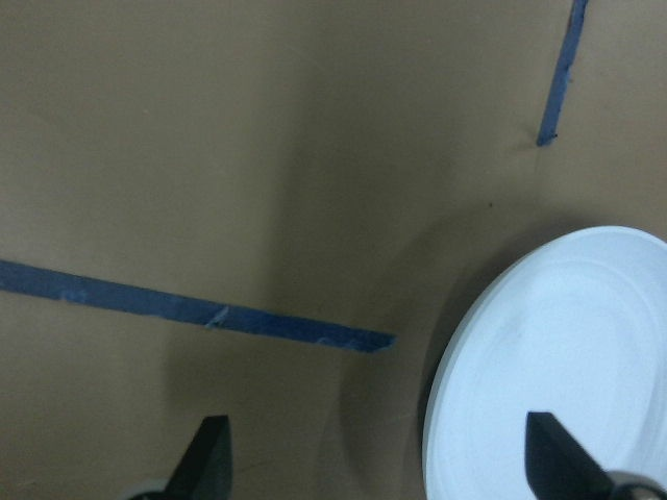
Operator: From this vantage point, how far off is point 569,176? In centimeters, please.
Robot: Roughly 25.5 centimeters.
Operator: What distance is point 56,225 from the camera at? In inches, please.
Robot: 6.7 inches from the camera.
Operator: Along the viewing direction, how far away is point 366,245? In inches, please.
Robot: That's 8.4 inches.
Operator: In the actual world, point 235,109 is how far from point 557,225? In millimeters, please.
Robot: I get 175 millimeters.
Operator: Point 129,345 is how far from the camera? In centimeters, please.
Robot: It's about 18.2 centimeters away.
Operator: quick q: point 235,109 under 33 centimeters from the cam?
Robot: yes
